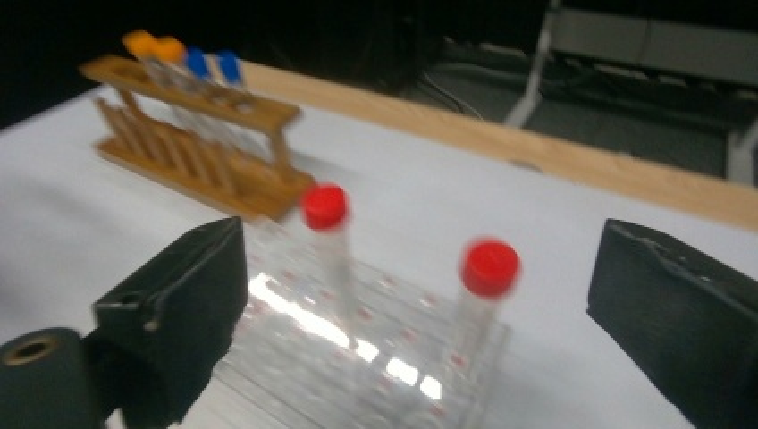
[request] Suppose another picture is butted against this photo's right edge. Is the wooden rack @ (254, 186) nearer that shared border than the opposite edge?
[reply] no
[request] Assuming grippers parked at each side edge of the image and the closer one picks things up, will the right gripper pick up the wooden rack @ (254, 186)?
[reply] no
